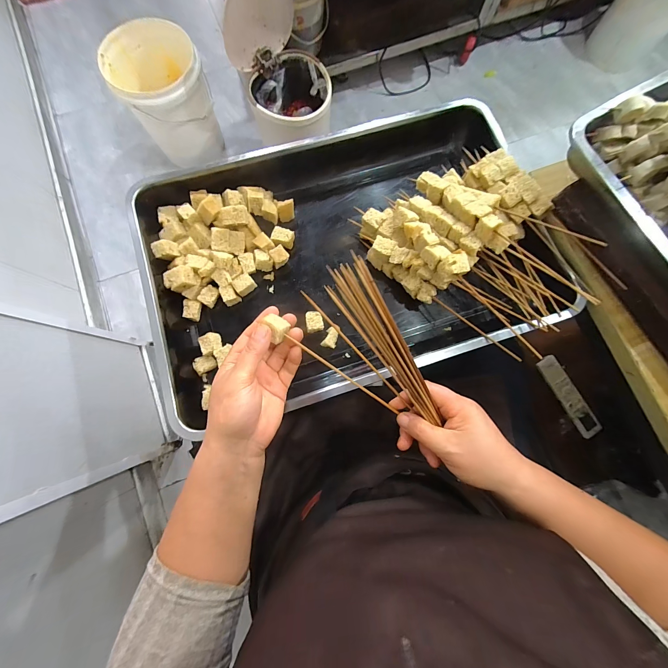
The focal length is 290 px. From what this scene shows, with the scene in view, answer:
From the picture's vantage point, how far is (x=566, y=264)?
424mm

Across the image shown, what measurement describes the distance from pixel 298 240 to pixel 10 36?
1695mm

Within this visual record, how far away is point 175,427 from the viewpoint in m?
0.358

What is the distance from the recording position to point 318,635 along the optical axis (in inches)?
7.61

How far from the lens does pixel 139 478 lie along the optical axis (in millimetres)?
911

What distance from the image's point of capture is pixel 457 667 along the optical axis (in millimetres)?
157

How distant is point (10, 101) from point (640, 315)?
1.915m

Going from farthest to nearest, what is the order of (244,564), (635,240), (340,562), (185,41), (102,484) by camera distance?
1. (185,41)
2. (102,484)
3. (635,240)
4. (244,564)
5. (340,562)

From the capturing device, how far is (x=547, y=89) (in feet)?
4.431

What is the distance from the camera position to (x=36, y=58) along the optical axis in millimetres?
1246

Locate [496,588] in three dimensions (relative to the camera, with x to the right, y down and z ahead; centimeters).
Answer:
(10.9, 17.1, 19.5)

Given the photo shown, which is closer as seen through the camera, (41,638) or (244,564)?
(244,564)

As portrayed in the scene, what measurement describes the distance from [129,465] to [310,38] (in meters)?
1.501

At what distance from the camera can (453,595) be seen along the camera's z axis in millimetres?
193

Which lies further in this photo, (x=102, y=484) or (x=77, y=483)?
(x=102, y=484)

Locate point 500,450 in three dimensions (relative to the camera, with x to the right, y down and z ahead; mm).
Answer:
(163, 114, 284)

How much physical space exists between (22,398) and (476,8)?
1.892m

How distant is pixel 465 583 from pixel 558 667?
0.053 meters

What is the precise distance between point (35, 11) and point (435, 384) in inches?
90.84

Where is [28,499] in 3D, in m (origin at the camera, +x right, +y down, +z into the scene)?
(-0.518, 0.281, 0.492)

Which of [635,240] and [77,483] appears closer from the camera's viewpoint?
[635,240]

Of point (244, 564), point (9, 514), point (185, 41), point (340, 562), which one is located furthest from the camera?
point (185, 41)

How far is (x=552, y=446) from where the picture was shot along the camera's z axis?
0.648m
